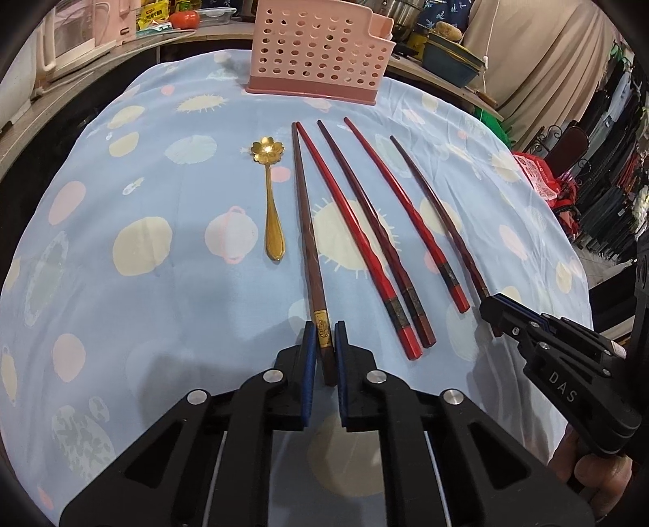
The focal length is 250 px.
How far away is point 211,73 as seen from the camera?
277mm

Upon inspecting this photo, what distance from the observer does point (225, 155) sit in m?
0.19

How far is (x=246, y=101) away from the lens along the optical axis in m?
0.24

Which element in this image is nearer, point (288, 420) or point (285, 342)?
point (288, 420)

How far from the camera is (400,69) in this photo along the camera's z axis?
21.86 inches

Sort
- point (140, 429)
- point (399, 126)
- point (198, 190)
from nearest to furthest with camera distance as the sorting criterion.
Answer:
point (140, 429) < point (198, 190) < point (399, 126)

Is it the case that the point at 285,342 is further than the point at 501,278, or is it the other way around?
the point at 501,278

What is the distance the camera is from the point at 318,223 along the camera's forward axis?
170 millimetres

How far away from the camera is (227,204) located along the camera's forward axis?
162 mm

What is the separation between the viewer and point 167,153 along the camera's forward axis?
6.83 inches

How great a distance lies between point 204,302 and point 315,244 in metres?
0.08

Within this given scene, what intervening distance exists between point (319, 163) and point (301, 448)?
0.20 meters

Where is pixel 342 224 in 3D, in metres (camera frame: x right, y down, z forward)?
(0.012, -0.027, 0.175)

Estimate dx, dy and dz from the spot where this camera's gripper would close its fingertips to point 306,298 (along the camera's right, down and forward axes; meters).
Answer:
(-0.011, -0.015, 0.010)

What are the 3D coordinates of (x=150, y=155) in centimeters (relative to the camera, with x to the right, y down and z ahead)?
(-15.6, -9.6, 16.7)

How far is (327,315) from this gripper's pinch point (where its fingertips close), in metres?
0.008

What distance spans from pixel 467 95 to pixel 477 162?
0.54 metres

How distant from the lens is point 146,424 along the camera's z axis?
0.08m

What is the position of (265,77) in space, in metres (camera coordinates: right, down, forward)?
(-0.078, -0.240, 0.251)

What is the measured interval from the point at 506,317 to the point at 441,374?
0.06 m

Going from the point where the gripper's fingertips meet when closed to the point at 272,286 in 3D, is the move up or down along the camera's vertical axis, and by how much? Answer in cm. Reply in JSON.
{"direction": "up", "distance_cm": 2.1}

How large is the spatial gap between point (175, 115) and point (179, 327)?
0.770 ft

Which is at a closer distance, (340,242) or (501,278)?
(340,242)

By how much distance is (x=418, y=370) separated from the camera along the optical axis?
132mm

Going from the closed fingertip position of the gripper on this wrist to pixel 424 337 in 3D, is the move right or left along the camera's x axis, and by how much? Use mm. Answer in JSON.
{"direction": "right", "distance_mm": 62}

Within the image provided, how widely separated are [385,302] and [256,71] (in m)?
0.31

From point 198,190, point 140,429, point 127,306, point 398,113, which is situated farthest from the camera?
point 398,113
